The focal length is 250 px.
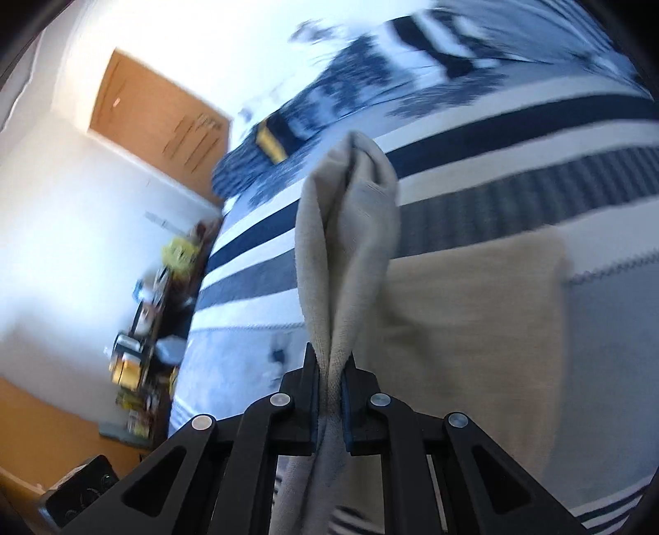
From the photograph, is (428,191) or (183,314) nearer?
(428,191)

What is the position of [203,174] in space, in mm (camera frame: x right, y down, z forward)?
(-1166, -1046, 2065)

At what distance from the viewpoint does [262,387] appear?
0.380 m

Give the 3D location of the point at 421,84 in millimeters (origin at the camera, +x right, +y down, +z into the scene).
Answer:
(244, -502, 458)

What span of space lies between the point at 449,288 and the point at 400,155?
0.281 meters

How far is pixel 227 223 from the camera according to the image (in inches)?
39.02

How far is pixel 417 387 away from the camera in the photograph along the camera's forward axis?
0.741ft

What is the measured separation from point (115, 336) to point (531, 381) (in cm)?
226.3

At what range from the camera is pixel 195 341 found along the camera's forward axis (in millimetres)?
677

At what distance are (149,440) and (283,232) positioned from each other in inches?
61.98

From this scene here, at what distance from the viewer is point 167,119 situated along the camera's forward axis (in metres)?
1.474

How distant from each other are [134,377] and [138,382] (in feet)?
0.142

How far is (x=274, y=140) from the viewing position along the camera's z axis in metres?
0.775

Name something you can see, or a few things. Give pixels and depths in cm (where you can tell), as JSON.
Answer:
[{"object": "orange-brown door", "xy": [161, 123], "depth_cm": 149.1}, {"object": "yellow band", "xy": [270, 142]}, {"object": "blanket", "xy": [514, 136], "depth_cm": 24.7}, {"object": "cluttered shelf", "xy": [144, 321], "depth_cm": 128.2}, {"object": "cream garment", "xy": [350, 246]}, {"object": "cloth", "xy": [473, 312], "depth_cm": 22.0}]

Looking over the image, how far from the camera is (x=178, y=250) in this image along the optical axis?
1509 millimetres

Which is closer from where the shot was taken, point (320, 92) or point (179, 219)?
point (320, 92)

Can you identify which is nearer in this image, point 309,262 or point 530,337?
point 309,262

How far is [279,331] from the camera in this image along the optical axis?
0.413m
